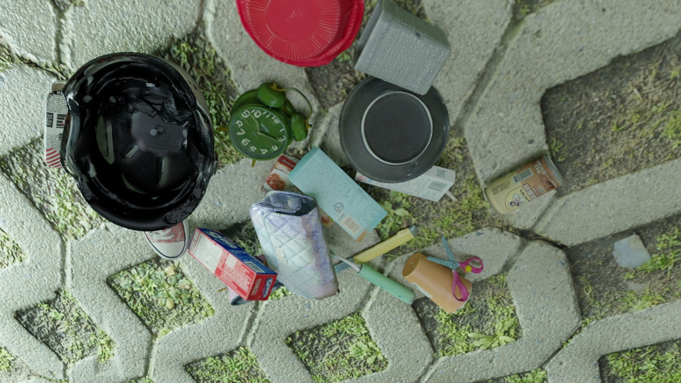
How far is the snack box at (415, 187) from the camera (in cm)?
83.6
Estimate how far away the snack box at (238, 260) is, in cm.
91.9
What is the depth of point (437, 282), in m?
0.927
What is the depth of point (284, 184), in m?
0.891
